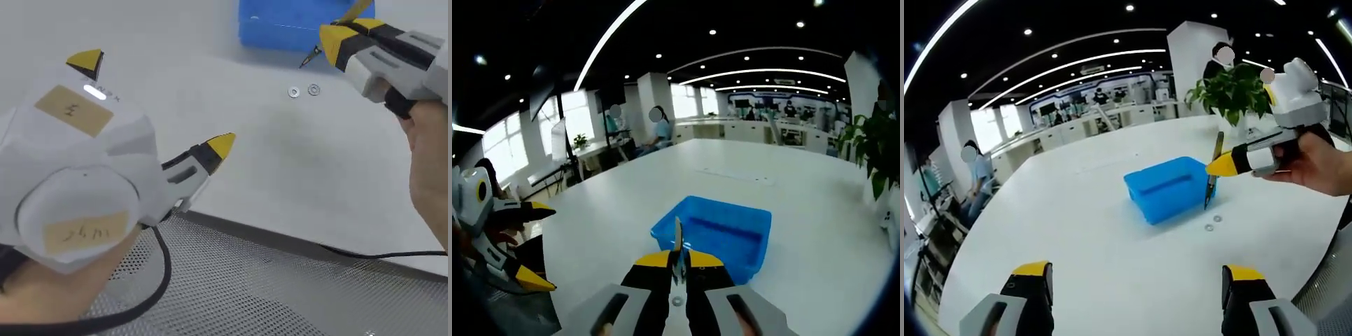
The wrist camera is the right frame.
the tweezers @ (1217, 147) depth estimate: 0.197 meters
point (1030, 164) or point (1096, 303) nearer camera: Point (1096, 303)
nearer the camera, point (1069, 87) or point (1159, 135): Point (1159, 135)
point (1186, 303) z distance from camera: 0.140 meters
point (1043, 267) distance from lens: 0.081 meters
3D distance between the tweezers @ (1217, 147) and point (1186, 303): 0.204 meters
